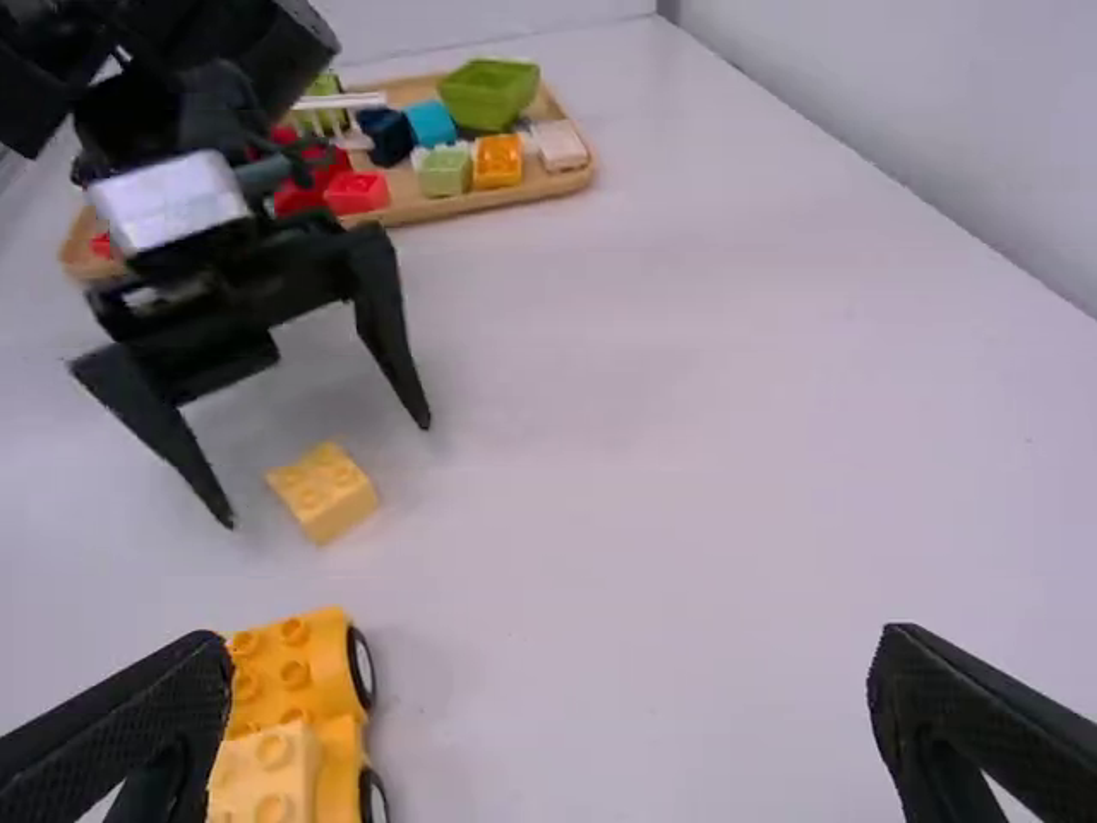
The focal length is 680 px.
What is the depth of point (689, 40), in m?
0.717
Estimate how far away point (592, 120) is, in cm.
57.8
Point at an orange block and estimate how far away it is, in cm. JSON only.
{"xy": [499, 163], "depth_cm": 48.0}
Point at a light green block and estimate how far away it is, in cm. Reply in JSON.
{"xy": [443, 168], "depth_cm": 47.3}
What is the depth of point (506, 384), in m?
0.346
